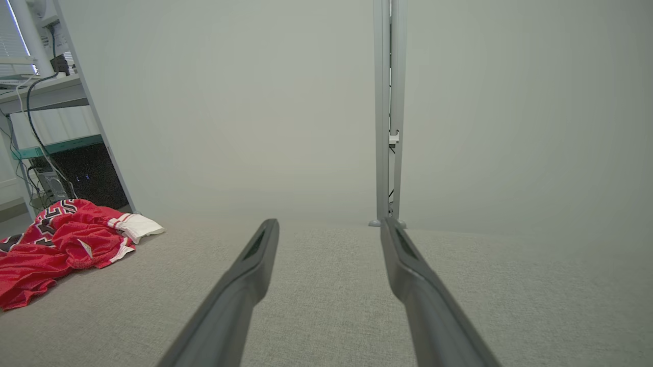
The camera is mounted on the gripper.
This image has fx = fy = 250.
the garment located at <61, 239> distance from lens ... 15.1 in
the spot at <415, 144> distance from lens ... 26.1 in
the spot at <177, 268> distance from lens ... 15.0 in
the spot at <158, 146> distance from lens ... 34.4 in
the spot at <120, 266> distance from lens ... 15.7 in
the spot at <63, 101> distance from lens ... 36.3 in
